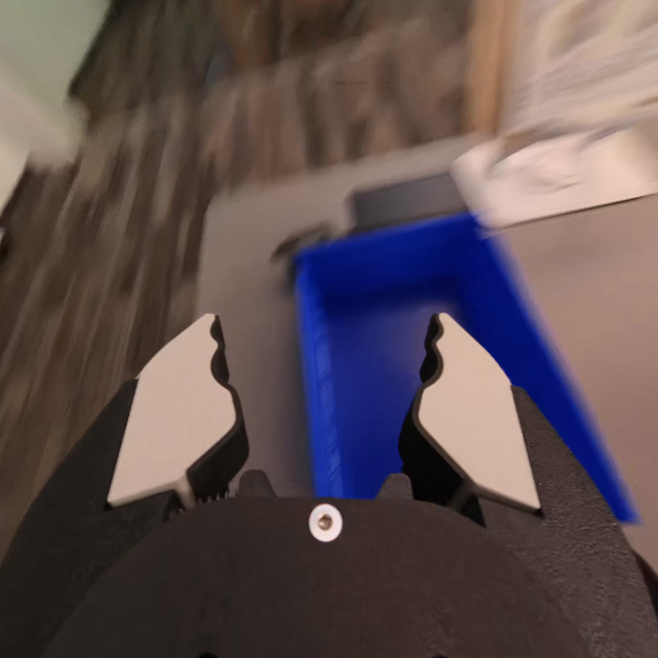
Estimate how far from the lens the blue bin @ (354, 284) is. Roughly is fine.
38 cm

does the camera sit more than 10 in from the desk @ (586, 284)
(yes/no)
yes

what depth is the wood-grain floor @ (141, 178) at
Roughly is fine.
192 cm

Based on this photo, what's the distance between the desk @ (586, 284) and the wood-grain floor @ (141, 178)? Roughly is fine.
247 cm

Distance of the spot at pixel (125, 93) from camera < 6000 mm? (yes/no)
yes

